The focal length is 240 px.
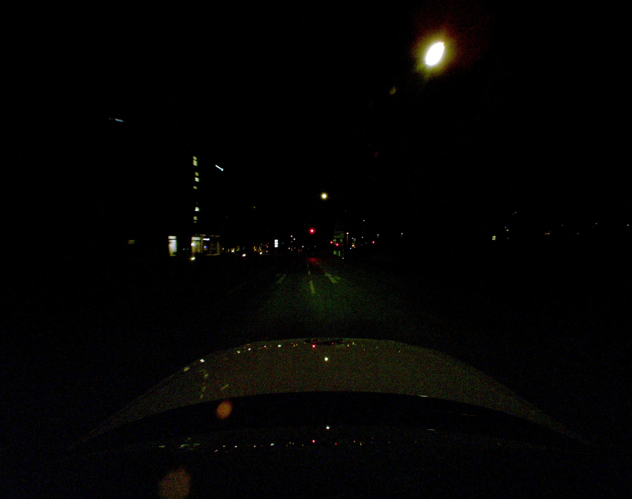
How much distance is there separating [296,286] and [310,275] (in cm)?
390

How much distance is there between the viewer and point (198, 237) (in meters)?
46.6

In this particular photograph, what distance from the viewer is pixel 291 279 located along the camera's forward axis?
11.6 meters

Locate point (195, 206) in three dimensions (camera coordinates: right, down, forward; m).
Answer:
(-8.99, -3.00, 17.05)

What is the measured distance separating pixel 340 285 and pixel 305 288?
149cm

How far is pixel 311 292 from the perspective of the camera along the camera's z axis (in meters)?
8.05

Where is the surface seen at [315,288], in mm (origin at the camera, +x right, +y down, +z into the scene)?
(-179, 1508, 8876)

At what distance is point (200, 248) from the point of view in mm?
46443

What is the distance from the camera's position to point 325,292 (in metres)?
8.04

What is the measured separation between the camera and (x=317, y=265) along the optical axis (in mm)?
20607

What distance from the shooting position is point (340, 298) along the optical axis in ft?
23.7

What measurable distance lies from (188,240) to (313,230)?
2699cm

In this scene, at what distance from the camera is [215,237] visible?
52.2m

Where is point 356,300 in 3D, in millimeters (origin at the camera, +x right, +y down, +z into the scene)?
(1044, 1512, 6867)

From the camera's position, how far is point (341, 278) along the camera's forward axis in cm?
1179
